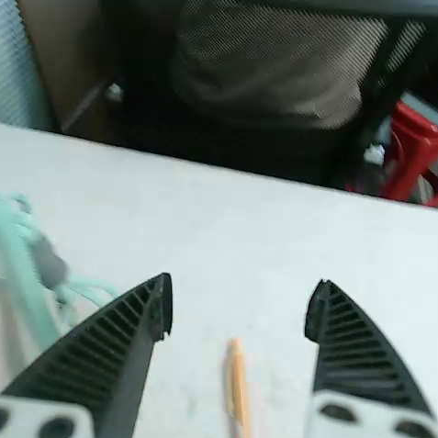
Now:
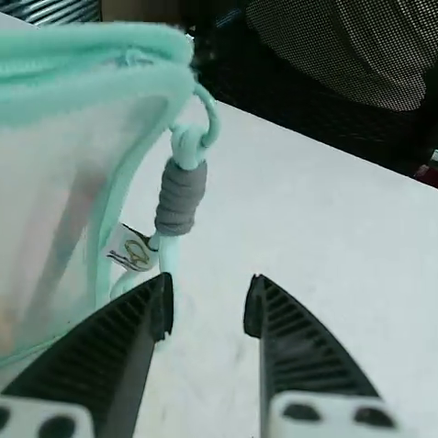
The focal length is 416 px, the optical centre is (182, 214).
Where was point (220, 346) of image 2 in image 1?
[182, 393]
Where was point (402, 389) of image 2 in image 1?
hidden
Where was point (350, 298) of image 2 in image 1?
[293, 314]
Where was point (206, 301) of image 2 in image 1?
[163, 352]
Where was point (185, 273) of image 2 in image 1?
hidden
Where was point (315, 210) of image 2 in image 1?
[252, 233]
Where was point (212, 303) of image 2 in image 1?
[169, 353]
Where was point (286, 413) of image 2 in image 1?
on the gripper
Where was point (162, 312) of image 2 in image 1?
on the gripper
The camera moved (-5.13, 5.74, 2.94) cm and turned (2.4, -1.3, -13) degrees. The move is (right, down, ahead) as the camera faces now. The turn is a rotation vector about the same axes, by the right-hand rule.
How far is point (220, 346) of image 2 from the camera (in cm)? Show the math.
Match in image 1: (182, 393)
Lens distortion: small
Corrected for the turn = (182, 393) rotated by (-2.4, 1.3, 13) degrees = (148, 410)
Disparity in x = 148 - 220 = -72 px
Pixels from centre = 148 - 182 = -34 px
Depth = (focal length · move right - pixels from centre · move ahead) / disparity = (416 · (-5.13) - (-34) · 2.94) / (-72) = (-2134.08 - (-99.96)) / (-72) = -2034.12 / (-72) = 28.3 cm
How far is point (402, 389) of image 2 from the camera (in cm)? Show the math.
Match in image 1: hidden, so can't triangulate
Depth by eye ≈ 29.3 cm
